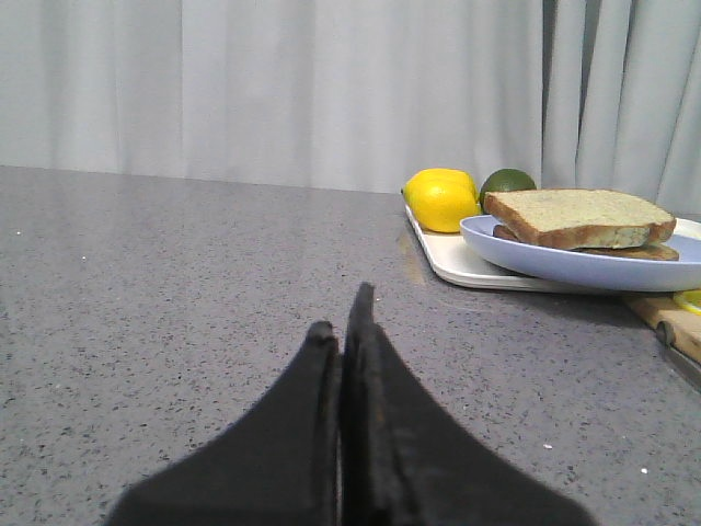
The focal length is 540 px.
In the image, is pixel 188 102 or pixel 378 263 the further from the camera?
pixel 188 102

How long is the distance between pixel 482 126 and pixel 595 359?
0.482m

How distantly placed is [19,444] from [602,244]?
1.361 ft

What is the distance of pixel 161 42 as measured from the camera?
71.6 centimetres

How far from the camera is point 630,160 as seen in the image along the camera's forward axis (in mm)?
793

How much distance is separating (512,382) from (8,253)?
0.417 meters

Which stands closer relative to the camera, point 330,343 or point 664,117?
point 330,343

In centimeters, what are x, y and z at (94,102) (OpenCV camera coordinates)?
(-35.1, -18.6, 74.0)

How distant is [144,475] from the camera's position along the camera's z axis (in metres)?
0.229

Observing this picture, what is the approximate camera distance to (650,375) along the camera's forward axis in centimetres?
33.9

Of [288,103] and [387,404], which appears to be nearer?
[387,404]

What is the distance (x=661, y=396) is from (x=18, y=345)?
1.241 feet

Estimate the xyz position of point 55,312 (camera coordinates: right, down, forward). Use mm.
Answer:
(-197, 49, 361)

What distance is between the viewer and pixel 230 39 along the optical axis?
0.718m

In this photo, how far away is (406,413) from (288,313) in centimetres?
31.5

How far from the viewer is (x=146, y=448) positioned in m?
0.245

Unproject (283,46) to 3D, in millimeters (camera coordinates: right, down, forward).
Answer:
(-92, -258, 725)

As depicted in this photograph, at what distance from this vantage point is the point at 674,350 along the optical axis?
0.367 m

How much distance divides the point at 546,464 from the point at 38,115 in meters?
0.766

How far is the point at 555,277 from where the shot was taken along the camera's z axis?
410 mm

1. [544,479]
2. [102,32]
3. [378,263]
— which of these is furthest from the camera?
[102,32]

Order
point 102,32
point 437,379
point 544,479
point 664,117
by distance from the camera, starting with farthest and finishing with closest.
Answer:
1. point 664,117
2. point 102,32
3. point 437,379
4. point 544,479

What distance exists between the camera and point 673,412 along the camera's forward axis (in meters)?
0.301
